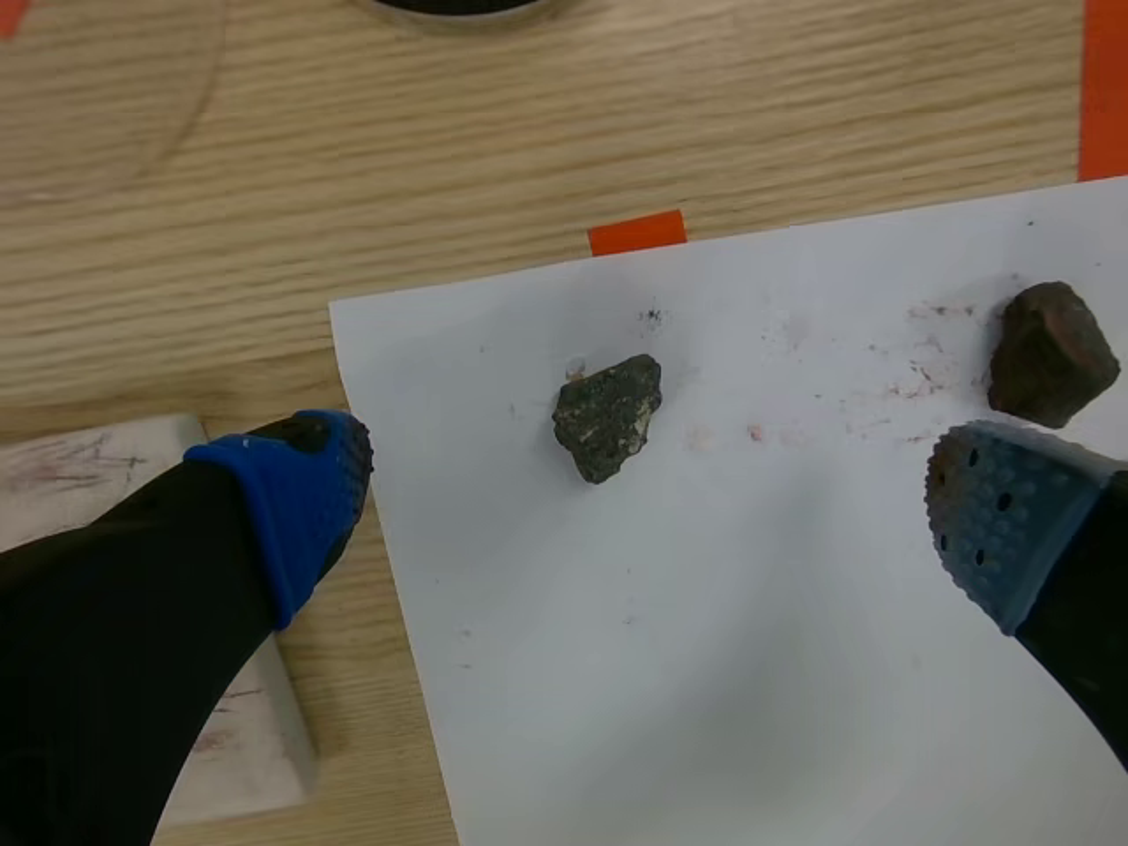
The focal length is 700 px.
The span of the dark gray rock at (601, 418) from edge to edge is 2.3 cm.
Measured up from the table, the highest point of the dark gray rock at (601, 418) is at 1.9 cm.
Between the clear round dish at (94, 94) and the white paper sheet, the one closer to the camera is the clear round dish.
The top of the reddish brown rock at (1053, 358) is 1.8 cm above the table.
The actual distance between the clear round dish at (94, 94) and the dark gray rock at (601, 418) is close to 12.3 cm.
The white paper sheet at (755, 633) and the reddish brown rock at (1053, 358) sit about 9.0 cm from each other.
